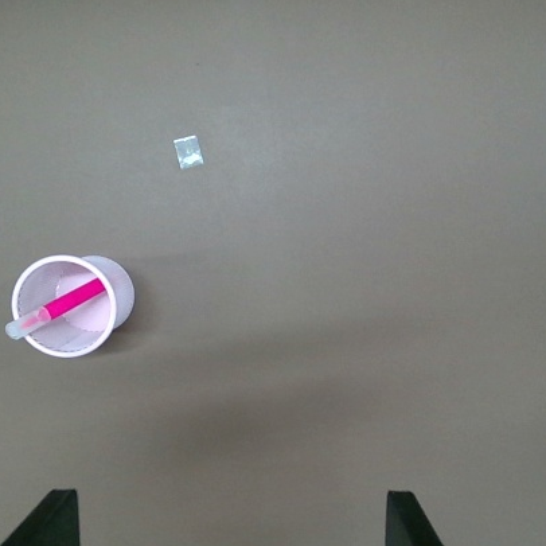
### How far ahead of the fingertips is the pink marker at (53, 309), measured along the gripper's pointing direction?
It's 11.7 inches.

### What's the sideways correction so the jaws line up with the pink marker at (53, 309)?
Close to 7.1 inches to the left.

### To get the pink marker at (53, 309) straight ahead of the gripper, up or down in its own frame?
It's up.

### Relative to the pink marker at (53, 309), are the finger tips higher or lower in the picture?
The finger tips are lower in the picture.

